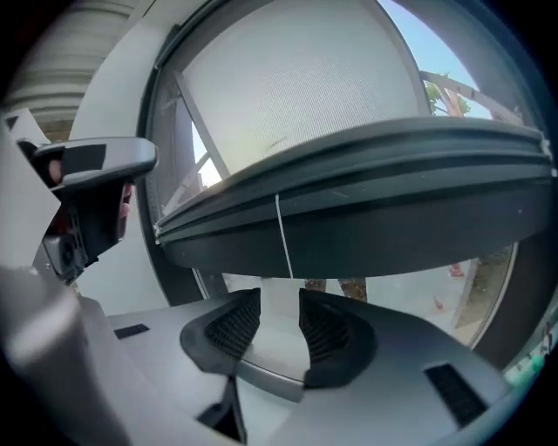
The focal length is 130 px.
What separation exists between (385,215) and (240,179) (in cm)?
13.6

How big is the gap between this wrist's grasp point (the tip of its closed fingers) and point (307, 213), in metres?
0.071

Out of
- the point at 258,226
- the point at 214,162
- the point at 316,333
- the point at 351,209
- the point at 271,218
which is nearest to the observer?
the point at 316,333

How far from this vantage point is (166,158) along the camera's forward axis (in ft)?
1.095

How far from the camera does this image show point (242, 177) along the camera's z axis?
12.5 cm

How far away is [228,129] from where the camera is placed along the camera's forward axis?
0.441 m

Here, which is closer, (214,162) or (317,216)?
(317,216)

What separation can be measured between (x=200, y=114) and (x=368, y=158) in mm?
681

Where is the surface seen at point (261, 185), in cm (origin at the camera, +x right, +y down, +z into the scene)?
(-1.6, -3.6, 12.0)

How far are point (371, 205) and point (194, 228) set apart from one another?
224 millimetres

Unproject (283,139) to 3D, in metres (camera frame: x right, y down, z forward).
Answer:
(0.015, -0.292, 0.410)

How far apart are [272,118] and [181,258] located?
0.501 metres

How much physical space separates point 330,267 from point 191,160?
1.948ft

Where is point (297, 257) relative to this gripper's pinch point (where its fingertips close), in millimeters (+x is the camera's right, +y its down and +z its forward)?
(26, -19, 25)

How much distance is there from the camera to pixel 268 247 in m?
0.146

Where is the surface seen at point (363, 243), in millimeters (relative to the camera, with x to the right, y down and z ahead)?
(72, 17, 102)

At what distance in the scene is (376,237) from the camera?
0.096 metres

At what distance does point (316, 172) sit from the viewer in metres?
0.097

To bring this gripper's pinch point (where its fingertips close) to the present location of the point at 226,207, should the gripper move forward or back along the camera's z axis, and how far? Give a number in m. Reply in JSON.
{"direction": "forward", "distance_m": 0.039}

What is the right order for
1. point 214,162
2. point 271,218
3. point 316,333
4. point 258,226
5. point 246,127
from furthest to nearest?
point 214,162
point 246,127
point 258,226
point 271,218
point 316,333

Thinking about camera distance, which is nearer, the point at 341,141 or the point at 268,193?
the point at 341,141

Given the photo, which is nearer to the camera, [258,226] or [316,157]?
[316,157]

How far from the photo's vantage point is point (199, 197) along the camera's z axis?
16.4 centimetres

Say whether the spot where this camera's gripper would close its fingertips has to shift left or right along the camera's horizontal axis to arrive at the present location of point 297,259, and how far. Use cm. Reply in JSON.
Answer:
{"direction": "right", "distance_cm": 2.6}

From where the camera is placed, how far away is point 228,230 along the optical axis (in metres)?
0.167

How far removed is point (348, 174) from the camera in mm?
90

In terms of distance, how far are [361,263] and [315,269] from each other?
1.75 inches
